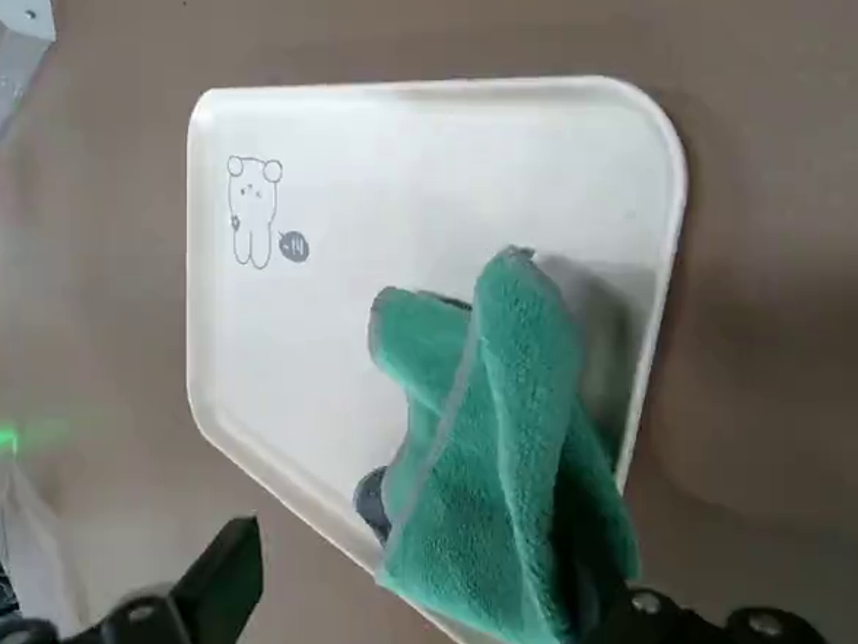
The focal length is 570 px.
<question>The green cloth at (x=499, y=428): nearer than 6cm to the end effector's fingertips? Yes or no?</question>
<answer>yes</answer>
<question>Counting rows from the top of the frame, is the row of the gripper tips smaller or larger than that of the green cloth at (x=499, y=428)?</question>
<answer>larger</answer>
